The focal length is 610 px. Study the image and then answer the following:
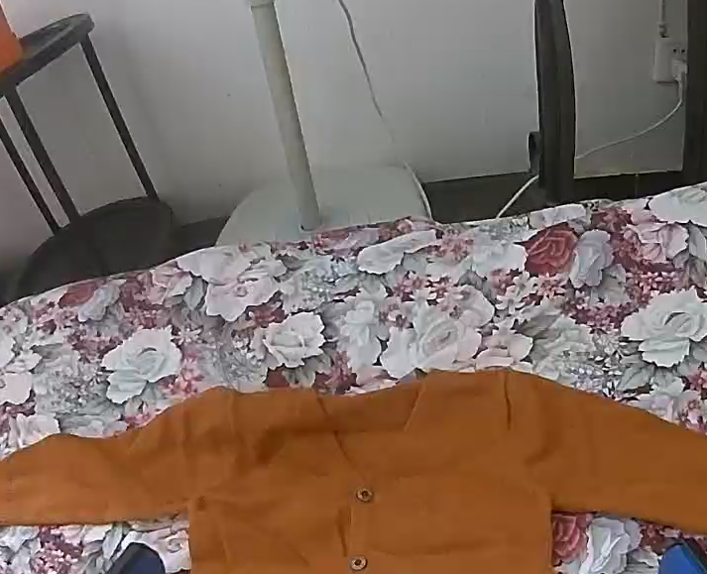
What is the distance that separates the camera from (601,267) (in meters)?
0.60

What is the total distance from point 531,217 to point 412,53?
0.51 meters

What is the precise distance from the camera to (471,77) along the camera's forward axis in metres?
1.06

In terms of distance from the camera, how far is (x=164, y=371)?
26.82 inches

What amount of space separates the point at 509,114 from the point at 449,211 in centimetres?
21.7

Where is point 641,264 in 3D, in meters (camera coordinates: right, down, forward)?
(0.302, -0.031, 0.599)

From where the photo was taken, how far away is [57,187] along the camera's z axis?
108.5 cm

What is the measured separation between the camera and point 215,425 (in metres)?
0.59

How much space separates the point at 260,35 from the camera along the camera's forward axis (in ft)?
2.90

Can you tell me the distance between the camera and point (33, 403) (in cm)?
66.6

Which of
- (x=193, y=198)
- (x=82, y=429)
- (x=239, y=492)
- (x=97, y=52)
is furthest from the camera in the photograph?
(x=193, y=198)

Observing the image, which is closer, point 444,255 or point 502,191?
point 444,255

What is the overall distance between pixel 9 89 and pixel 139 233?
0.46 metres

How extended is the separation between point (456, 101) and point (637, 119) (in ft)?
1.11

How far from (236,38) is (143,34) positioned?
195 millimetres

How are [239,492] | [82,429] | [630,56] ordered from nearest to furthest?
[239,492]
[82,429]
[630,56]

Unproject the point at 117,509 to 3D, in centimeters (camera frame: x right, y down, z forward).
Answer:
(-24.5, 21.7, 56.1)

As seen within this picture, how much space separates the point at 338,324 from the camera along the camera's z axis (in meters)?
0.65

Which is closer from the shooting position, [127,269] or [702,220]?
[702,220]

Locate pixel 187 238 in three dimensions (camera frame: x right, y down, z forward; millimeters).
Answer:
(-372, -115, 1342)

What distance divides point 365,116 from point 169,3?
0.45m

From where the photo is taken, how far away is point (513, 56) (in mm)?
1023

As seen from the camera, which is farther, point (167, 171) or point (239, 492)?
point (167, 171)
